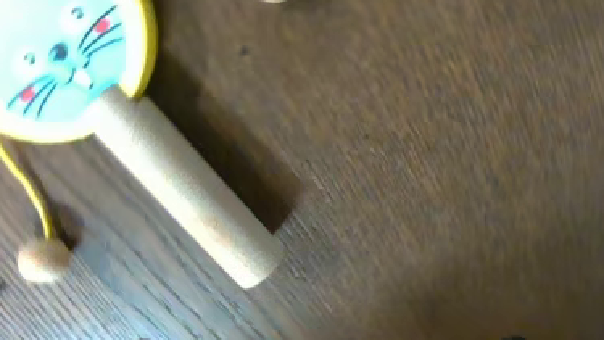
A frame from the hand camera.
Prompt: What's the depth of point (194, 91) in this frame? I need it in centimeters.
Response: ~13.5cm.

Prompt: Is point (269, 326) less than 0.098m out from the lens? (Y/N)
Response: N.

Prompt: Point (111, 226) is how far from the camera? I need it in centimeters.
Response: ~14.5cm.

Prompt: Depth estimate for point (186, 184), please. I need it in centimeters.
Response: ~12.7cm.

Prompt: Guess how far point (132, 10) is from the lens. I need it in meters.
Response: ~0.119m.

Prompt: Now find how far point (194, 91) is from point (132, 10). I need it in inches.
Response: ~1.0in.

